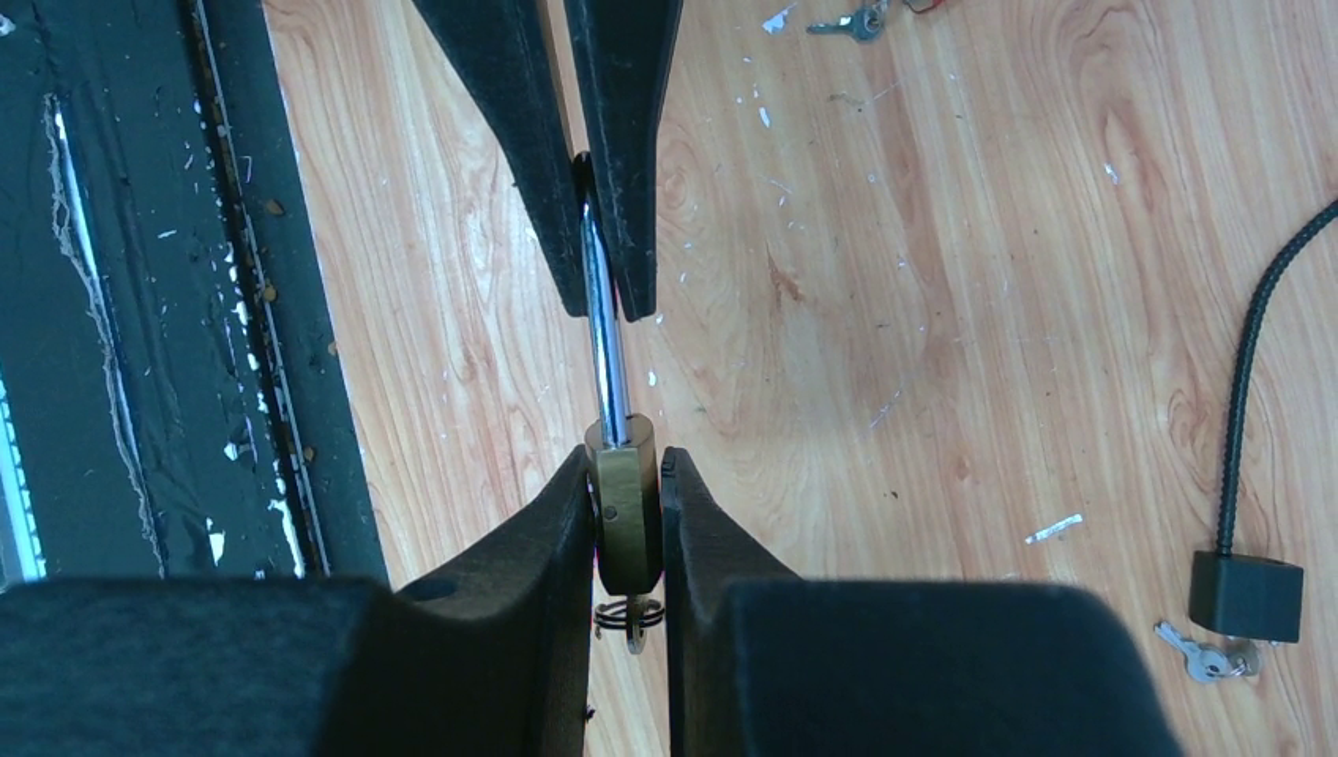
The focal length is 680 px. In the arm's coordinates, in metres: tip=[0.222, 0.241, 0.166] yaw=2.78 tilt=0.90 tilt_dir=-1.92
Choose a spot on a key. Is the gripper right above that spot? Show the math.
Key: at (1210, 666)
Going straight down, the gripper lands at: (636, 463)
Error right in the picture ≈ 0.237 m
Error up in the picture ≈ -0.101 m
Picture right, in the arm's axes = (cos(yaw), sin(yaw)) = (cos(2.78), sin(2.78)) = (-0.935, 0.354)
Picture up, in the arm's axes = (-sin(yaw), cos(yaw)) = (-0.354, -0.935)
Move = error right × picture right + error up × picture up = 0.237 × (-0.935, 0.354) + (-0.101) × (-0.354, -0.935) = (-0.186, 0.178) m
New position = tip + move = (0.222, 0.241) + (-0.186, 0.178) = (0.036, 0.419) m
Distance to move = √((-0.186)² + 0.178²) = 0.257 m
Lined up (within 0.02 m)? 0.257 ≥ 0.02, so no
